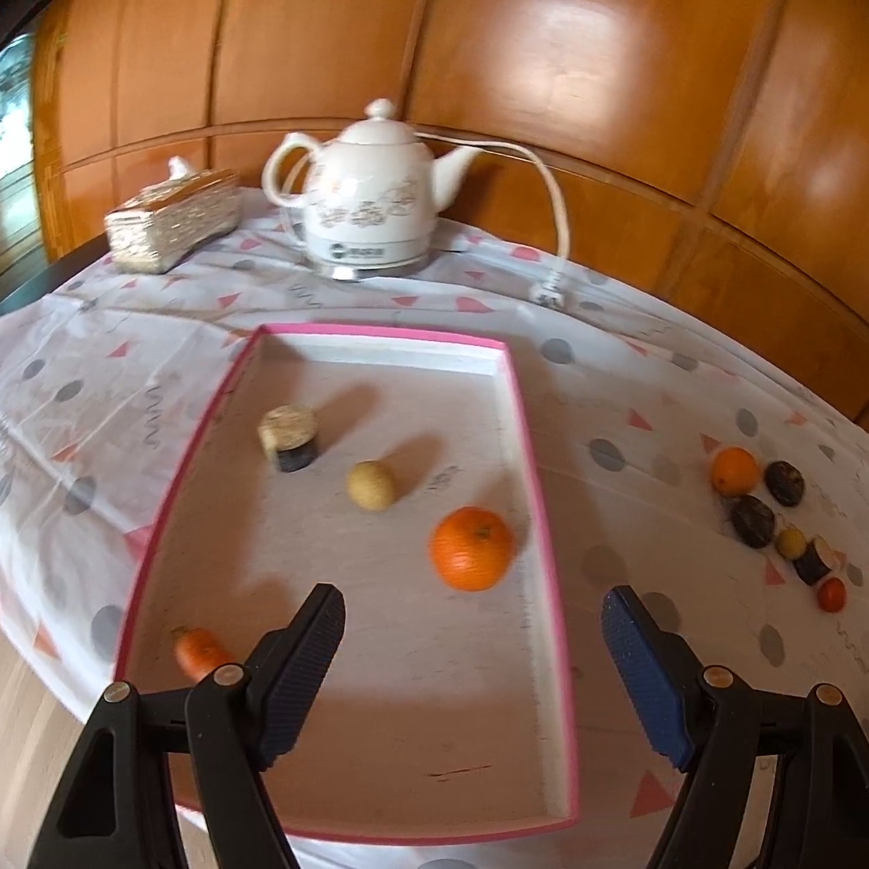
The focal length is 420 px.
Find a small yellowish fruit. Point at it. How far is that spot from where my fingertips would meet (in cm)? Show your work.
Where the fingertips would meet: at (471, 586), depth ≈ 13.1 cm
Small yellowish fruit: at (371, 484), depth ≈ 20.4 cm
Forward = object depth - fingertip depth = 20.4 - 13.1 = 7.3 cm
Right of the fingertips ≈ -4.9 cm
Down from the fingertips ≈ -3.1 cm
Total distance = √(forward² + right² + down²) = √(7.3² + (-4.9)² + (-3.1)²) = 9.3 cm
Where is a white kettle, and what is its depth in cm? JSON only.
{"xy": [373, 199], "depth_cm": 32.6}
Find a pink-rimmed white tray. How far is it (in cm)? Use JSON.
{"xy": [407, 649], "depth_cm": 17.5}
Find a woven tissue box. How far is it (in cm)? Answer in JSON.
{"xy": [175, 219], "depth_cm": 34.0}
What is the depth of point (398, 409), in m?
0.270
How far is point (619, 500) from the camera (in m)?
0.260
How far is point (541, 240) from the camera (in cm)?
45.6
